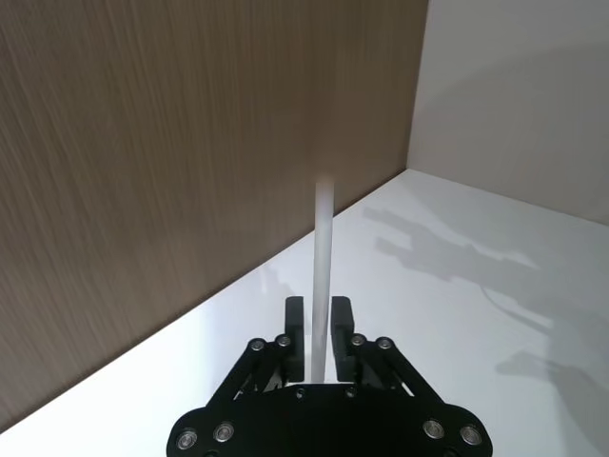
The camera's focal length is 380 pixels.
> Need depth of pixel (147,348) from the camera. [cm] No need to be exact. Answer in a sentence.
The depth is 37 cm.
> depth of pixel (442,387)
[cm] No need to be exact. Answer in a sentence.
It's 33 cm away.
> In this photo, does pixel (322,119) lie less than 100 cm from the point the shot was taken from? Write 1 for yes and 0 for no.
1
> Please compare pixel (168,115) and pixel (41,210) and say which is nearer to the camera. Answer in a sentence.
Pixel (41,210) sits closer.
